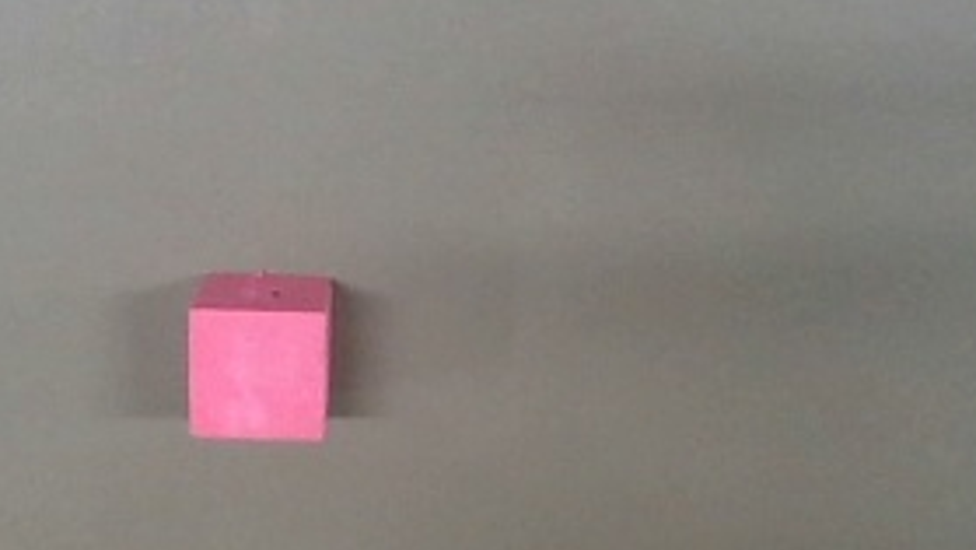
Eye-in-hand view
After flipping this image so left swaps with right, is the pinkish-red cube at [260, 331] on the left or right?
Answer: right
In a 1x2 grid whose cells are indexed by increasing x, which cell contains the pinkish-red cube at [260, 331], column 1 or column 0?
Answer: column 0
